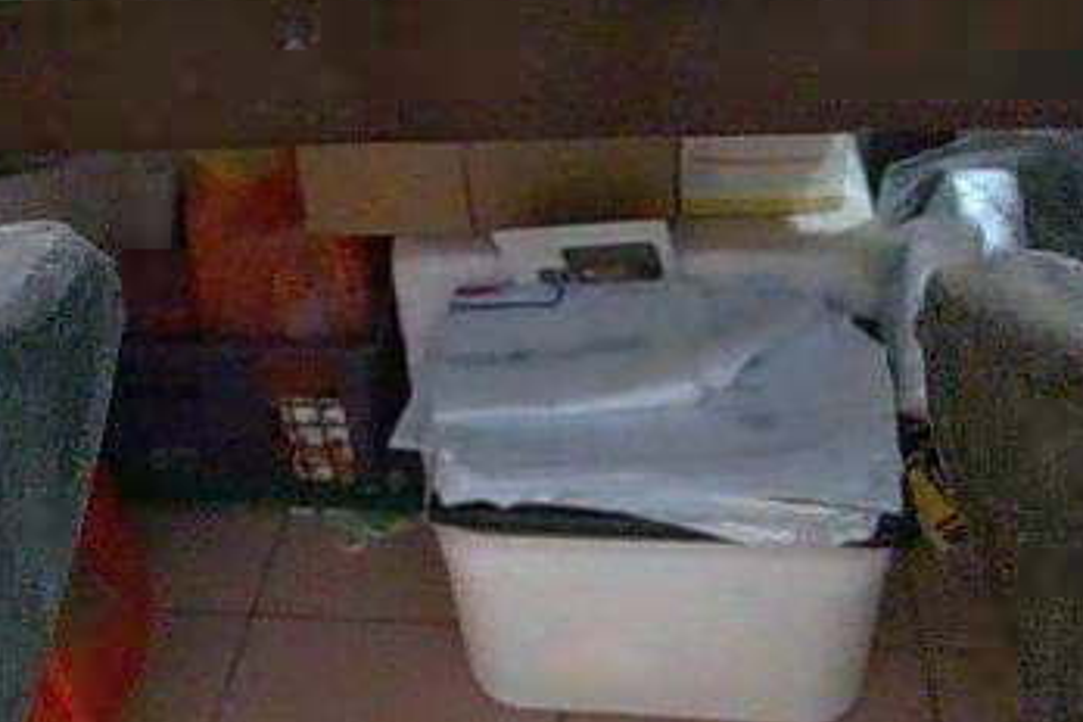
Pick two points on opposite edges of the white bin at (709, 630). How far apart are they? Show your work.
True span ≈ 29.3 cm
Opposite edges: (460, 618), (870, 639)
Span in pixels = √((870 − 460)² + (639 − 618)²) = 411 px
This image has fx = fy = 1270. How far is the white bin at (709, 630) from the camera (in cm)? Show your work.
Depth = focal length × true span ÷ span in pixels = 1270 × 29.3 ÷ 411 = 90.5 cm
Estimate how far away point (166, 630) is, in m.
1.12
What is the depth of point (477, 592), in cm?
92.7
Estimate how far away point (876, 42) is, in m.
0.43
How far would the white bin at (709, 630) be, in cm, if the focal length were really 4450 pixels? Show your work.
Depth = focal length × true span ÷ span in pixels = 4450 × 29.3 ÷ 411 = 317.2 cm
